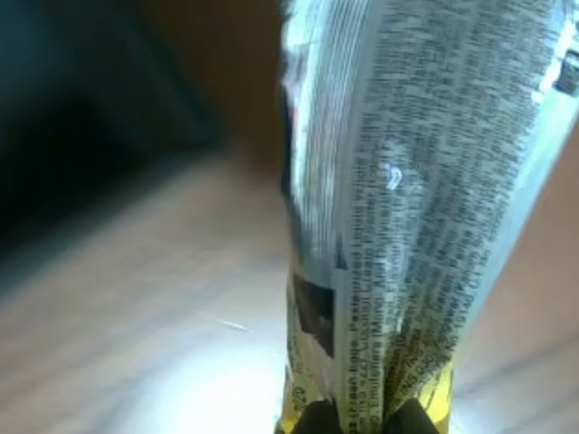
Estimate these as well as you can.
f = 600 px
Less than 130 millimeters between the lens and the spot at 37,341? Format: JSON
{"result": false}
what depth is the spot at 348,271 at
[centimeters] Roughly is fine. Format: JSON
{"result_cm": 8}
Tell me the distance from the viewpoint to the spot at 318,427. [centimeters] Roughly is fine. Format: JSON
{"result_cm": 8}
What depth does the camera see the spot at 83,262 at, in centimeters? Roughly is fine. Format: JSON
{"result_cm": 18}
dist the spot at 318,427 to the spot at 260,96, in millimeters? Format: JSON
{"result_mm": 109}
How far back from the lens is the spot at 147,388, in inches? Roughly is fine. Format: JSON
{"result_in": 7}
